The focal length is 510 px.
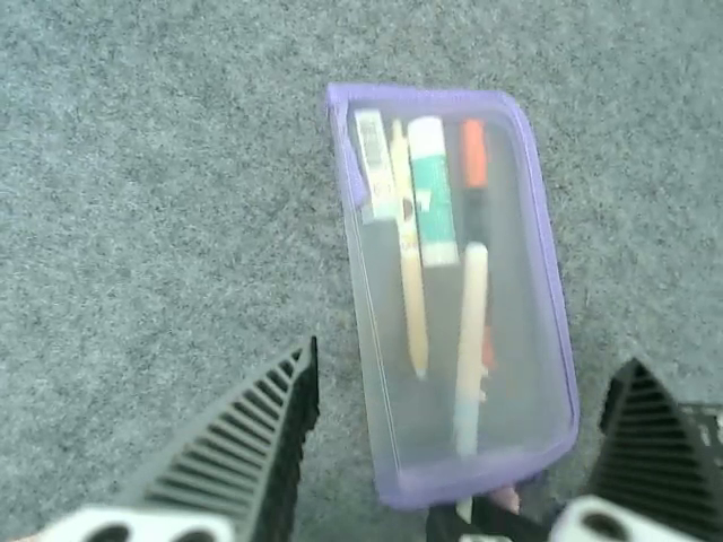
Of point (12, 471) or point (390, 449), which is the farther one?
point (390, 449)

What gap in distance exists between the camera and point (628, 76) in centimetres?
33.5

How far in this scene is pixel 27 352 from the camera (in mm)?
230

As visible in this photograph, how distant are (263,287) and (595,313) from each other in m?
0.202

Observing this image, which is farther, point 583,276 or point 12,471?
point 583,276

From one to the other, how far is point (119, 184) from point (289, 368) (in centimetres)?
17.7

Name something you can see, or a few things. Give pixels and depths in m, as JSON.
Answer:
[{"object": "orange-capped marker", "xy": [475, 158], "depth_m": 0.299}, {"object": "wooden pencil", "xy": [412, 283], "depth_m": 0.283}, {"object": "green-and-white tube", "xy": [432, 192], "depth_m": 0.289}]

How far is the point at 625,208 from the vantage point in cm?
32.5

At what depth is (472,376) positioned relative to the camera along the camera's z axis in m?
0.289

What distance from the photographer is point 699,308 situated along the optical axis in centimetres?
33.6

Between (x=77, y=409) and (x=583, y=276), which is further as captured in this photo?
(x=583, y=276)

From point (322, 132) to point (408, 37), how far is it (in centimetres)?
7.9

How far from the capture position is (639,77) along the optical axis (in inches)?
13.27

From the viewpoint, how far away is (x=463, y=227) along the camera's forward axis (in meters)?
0.294

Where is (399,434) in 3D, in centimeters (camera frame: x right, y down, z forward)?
(2.1, 8.7, 27.5)

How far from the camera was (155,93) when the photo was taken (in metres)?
0.255

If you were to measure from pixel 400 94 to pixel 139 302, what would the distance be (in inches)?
7.00

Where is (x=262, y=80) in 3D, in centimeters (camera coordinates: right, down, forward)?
(-5.1, -10.1, 27.0)
